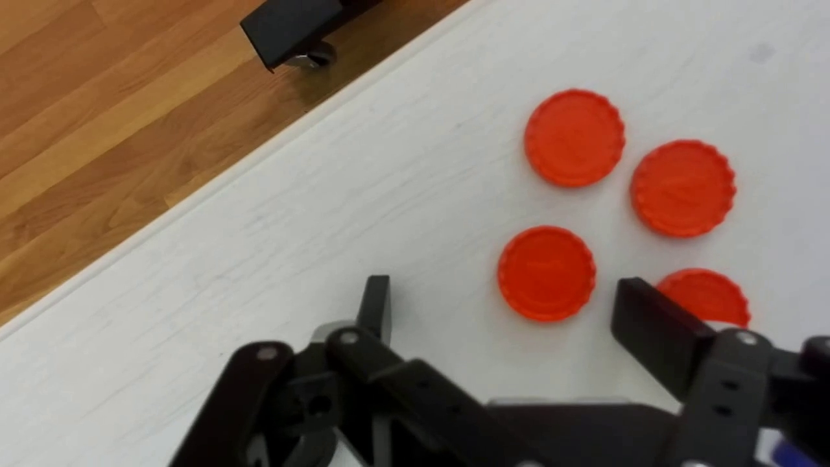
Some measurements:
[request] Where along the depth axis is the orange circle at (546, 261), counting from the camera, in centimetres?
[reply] about 15.6 centimetres
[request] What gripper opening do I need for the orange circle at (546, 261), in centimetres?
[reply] about 3.2 centimetres
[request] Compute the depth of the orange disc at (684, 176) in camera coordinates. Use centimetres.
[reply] about 15.3 centimetres
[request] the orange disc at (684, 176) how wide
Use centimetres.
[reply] about 3.2 centimetres
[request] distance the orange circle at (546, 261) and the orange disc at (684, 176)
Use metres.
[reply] about 0.052 metres
